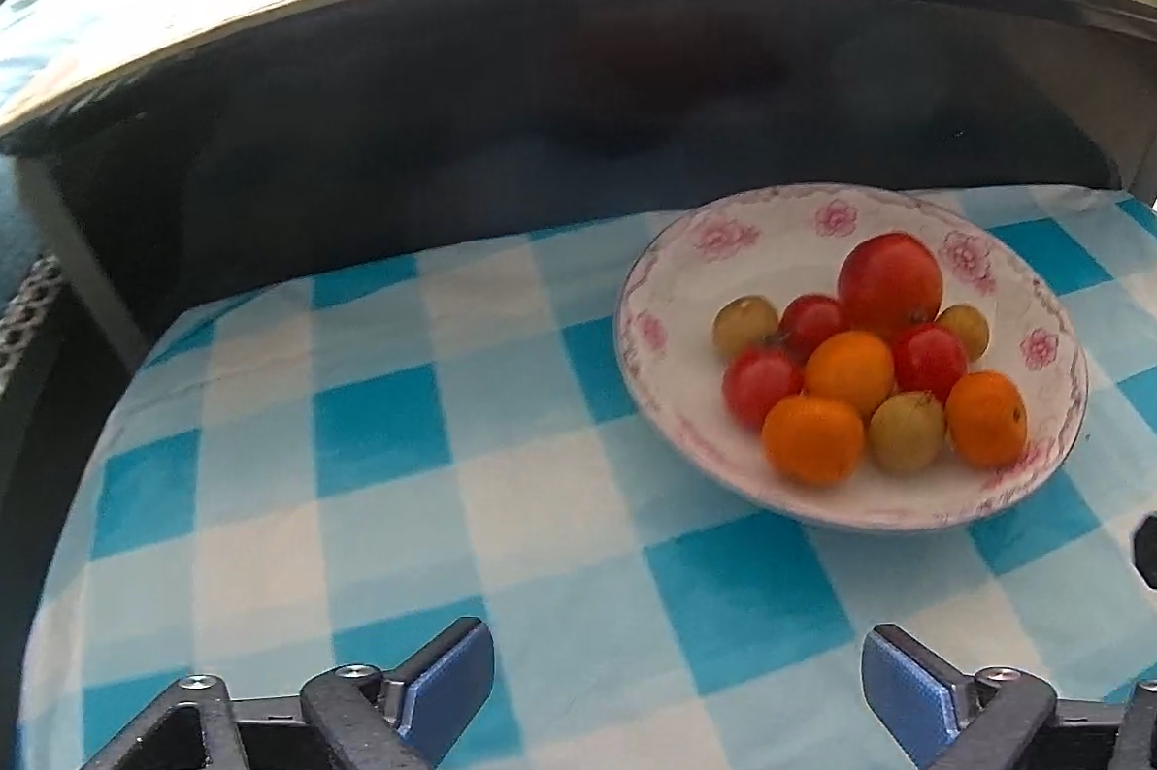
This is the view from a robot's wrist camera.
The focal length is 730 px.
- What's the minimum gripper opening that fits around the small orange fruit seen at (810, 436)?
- approx. 3.3 cm
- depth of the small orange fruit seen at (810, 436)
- approx. 22.9 cm
